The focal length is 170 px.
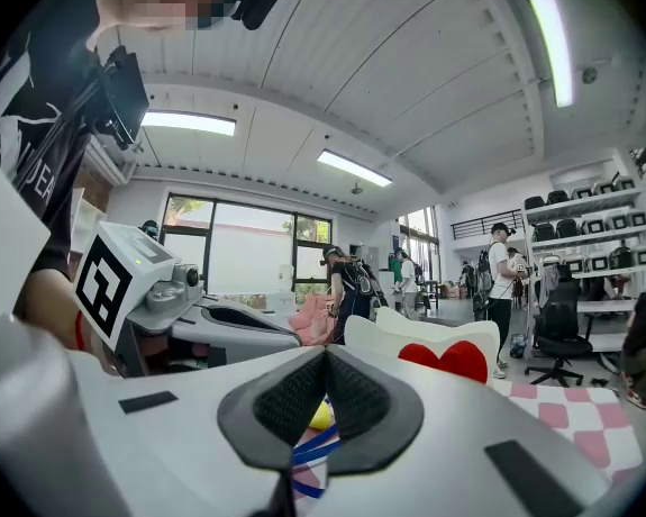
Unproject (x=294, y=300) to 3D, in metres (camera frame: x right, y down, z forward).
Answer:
(-0.511, 0.764, 3.006)

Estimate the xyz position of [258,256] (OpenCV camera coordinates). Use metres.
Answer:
(-1.299, -0.037, 3.334)

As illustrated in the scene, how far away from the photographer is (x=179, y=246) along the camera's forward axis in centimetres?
261.3

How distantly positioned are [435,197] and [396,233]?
1998 mm

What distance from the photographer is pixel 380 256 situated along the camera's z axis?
4.308 m

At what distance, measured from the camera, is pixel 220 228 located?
118.28 inches

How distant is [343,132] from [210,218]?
2761 mm

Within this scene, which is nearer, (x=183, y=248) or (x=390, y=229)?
(x=183, y=248)

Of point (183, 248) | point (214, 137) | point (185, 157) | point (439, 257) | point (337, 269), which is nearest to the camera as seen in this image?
point (337, 269)

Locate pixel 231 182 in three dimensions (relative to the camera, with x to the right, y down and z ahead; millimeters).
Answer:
(-1689, -1411, 2811)

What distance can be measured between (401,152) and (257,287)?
3.348m

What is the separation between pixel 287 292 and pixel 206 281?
1.547 meters

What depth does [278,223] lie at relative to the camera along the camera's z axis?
11.760 ft

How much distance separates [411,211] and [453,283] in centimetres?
411.7

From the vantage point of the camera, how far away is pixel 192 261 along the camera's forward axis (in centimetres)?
271.7

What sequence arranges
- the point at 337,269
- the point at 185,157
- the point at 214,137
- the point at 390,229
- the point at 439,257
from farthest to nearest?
1. the point at 439,257
2. the point at 390,229
3. the point at 185,157
4. the point at 214,137
5. the point at 337,269

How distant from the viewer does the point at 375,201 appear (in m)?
3.828

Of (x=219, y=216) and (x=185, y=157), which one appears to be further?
(x=219, y=216)

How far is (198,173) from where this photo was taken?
8.242 ft

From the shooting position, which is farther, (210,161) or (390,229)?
(390,229)

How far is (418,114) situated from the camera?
4.837ft

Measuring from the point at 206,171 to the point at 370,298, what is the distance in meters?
3.375

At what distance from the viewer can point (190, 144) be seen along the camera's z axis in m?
1.861
